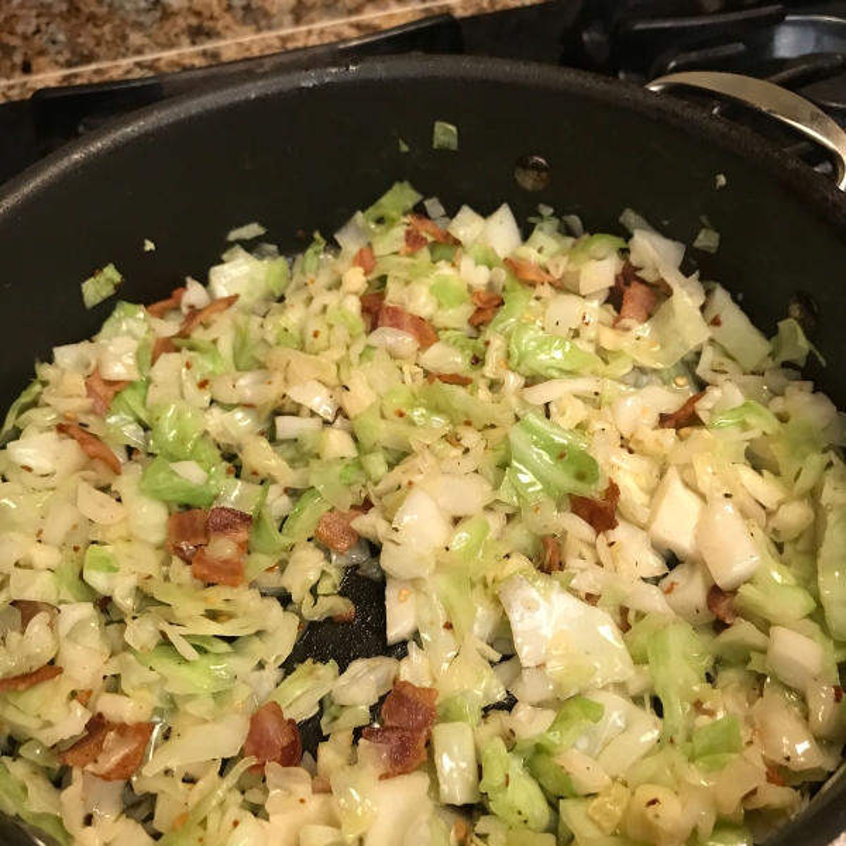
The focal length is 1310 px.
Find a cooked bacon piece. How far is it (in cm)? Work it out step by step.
Pixel: (272, 739)
Endpoints: (265, 702), (282, 766)
Apparent size = sqrt((282 - 265)^2 + (766 - 702)^2) = 66 px
Real size ≈ 2.0 cm
Distance = focal length * real size / apparent size = 1310 * 2.0 / 66 = 39.7 cm
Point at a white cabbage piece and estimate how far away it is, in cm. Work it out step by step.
Pixel: (564, 633)
Endpoints: (499, 585), (626, 678)
Apparent size = sqrt((626 - 499)^2 + (678 - 585)^2) = 157 px
Real size ≈ 4.8 cm
Distance = focal length * real size / apparent size = 1310 * 4.8 / 157 = 40.1 cm
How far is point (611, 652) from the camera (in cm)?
39.7
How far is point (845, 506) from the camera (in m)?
0.41
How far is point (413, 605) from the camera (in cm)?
41.4
